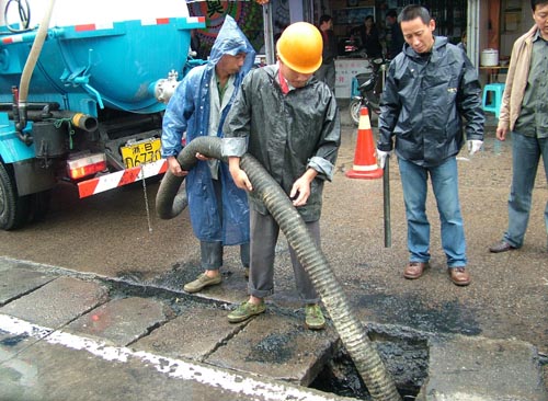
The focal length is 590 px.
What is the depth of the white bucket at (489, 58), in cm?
910.9
